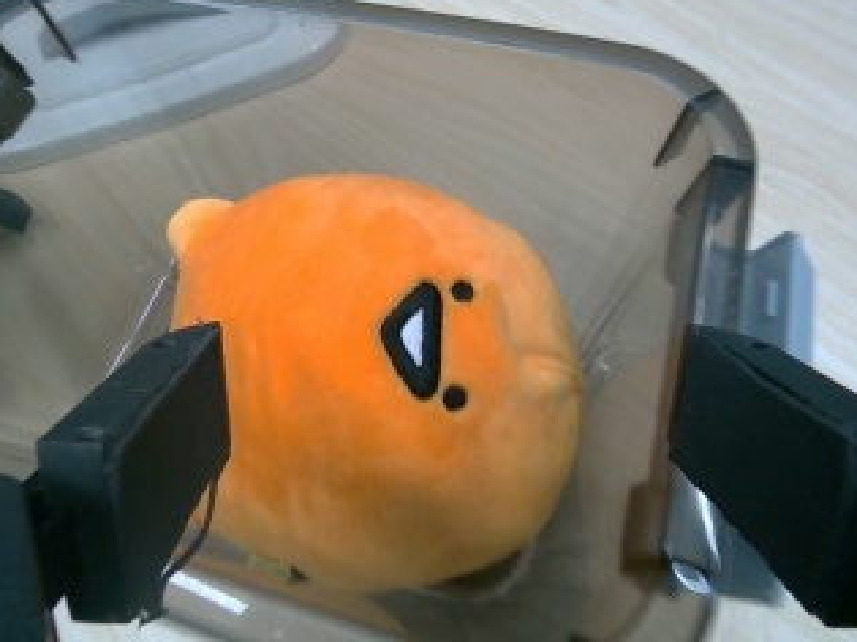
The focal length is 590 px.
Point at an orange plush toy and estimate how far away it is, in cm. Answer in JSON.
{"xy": [365, 384], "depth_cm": 13.7}
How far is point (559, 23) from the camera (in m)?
0.350
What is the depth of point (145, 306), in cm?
28.9
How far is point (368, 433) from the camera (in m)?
0.136
